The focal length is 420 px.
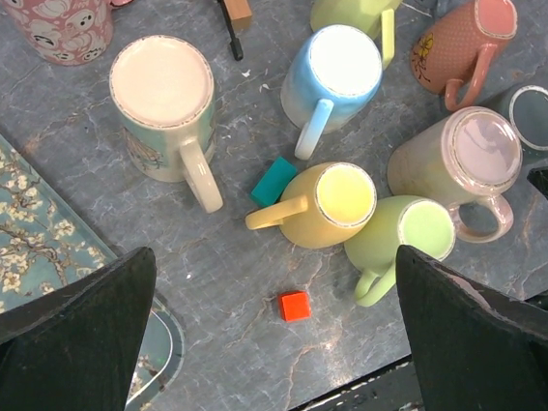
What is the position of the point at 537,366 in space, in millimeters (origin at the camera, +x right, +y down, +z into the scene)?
(44, 27, 68)

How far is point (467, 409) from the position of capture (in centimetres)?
9.4

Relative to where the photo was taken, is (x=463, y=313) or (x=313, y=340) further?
(x=313, y=340)

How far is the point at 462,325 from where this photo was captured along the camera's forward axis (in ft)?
0.315

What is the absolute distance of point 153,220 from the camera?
42.0 centimetres

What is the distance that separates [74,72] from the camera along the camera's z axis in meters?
0.427

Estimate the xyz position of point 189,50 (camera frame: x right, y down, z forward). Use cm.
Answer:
(-6.2, -11.5, 30.9)

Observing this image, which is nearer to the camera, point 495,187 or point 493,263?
point 495,187

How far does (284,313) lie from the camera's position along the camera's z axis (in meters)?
0.409

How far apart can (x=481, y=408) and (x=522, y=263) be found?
1.578ft

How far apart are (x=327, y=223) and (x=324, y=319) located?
0.136 meters

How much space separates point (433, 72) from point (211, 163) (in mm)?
275

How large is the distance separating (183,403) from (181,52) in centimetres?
31.7

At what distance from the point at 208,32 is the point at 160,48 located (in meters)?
0.175

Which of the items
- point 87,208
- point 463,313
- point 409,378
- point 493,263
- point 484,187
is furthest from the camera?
point 493,263

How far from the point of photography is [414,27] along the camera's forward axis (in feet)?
1.692

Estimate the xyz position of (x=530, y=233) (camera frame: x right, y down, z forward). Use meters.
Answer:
(0.313, 0.034, 0.503)

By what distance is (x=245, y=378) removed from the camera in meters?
0.414

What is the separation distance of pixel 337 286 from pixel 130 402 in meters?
0.228

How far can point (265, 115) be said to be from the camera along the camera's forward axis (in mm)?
460

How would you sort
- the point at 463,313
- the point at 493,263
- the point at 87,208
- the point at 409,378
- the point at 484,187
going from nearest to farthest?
1. the point at 463,313
2. the point at 484,187
3. the point at 87,208
4. the point at 409,378
5. the point at 493,263

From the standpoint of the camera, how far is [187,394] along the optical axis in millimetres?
402

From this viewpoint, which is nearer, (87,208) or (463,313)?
(463,313)
